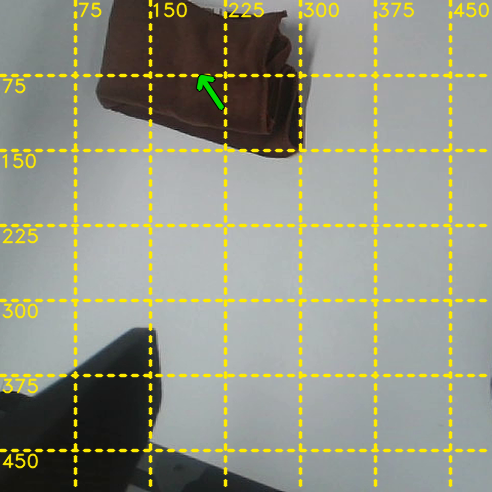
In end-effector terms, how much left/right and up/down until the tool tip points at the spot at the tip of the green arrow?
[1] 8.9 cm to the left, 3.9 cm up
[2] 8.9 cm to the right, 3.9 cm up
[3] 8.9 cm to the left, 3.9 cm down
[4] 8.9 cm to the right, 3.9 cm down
1
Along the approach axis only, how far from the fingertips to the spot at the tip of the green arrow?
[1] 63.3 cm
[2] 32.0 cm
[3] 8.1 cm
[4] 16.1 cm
2
